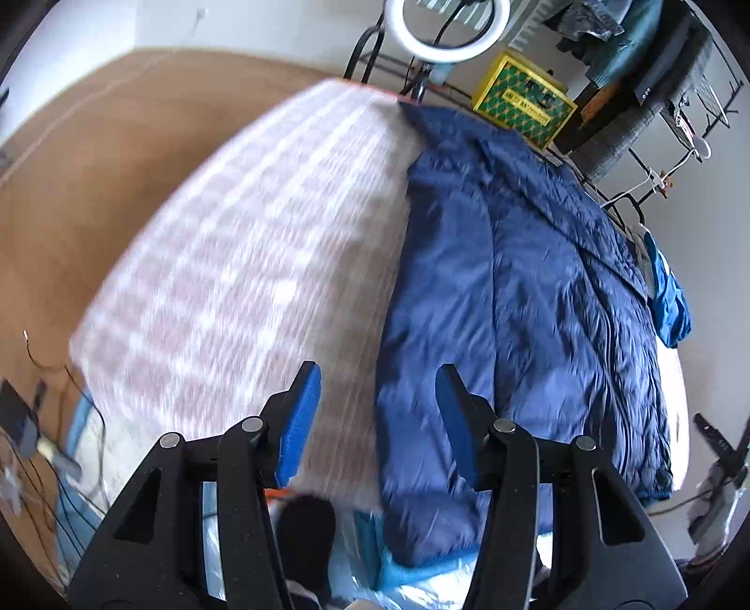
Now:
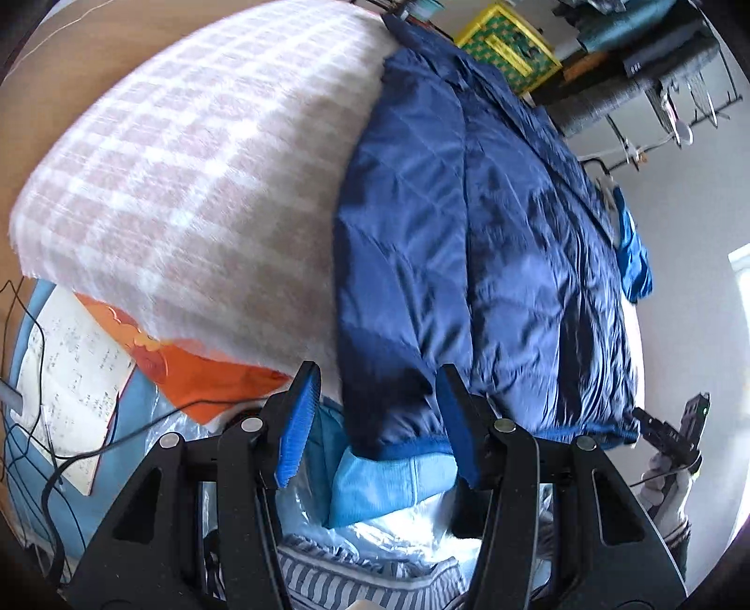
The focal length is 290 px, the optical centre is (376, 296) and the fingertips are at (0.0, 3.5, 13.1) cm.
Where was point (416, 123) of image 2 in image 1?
[444, 263]
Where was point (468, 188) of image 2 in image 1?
[497, 314]
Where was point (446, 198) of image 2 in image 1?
[476, 336]
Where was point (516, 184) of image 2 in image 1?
[545, 287]
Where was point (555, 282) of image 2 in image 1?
[580, 387]
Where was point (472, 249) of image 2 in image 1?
[499, 383]
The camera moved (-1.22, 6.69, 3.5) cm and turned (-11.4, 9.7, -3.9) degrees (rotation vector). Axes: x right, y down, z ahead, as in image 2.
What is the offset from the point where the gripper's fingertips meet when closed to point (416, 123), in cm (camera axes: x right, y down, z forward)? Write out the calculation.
In image 1: (444, 263)
Lens distortion: too large to triangulate
Depth ≈ 20.2 cm
Right of the camera ≈ 3.3 cm
Down from the camera ≈ -14.0 cm
From the fingertips = (right, down, depth) − fingertips = (3.3, -14.0, 20.2) − (0.0, 3.5, 13.1) = (3.3, -17.5, 7.1) cm
Is that point where the fingertips would close? no
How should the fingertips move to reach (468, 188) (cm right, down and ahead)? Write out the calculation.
In image 1: (497, 314)
Lens distortion: too large to triangulate
Depth ≈ 23.4 cm
Right of the camera ≈ 8.2 cm
Down from the camera ≈ -9.6 cm
From the fingertips = (right, down, depth) − fingertips = (8.2, -9.6, 23.4) − (0.0, 3.5, 13.1) = (8.2, -13.1, 10.3) cm
Is that point where the fingertips would close? no
